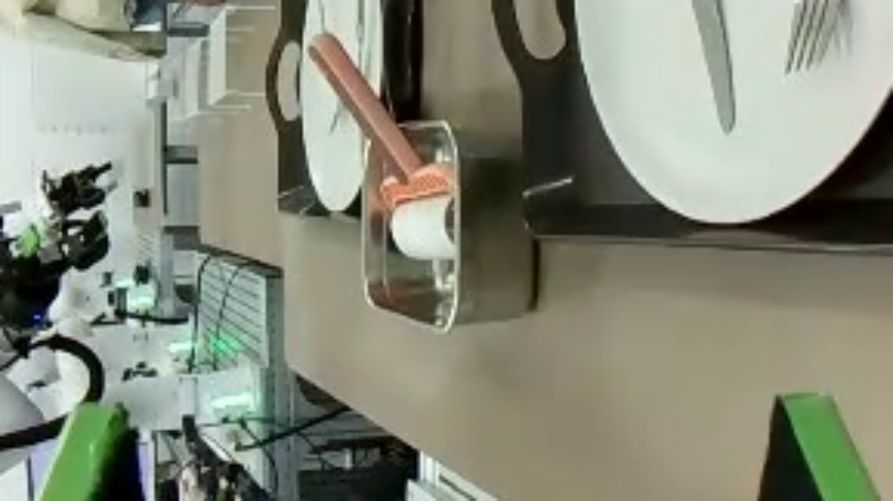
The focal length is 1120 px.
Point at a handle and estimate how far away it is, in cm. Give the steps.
Pixel: (325, 47)
Edges: (317, 39), (413, 176)
Apparent size = √((413 - 317)² + (176 - 39)²) = 167 px
Actual size ≈ 10.9 cm
Distance = focal length · actual size / apparent size = 1120 · 10.9 / 167 = 73.1 cm
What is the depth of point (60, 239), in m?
1.26
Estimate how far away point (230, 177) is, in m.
2.52
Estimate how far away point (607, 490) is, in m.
0.57
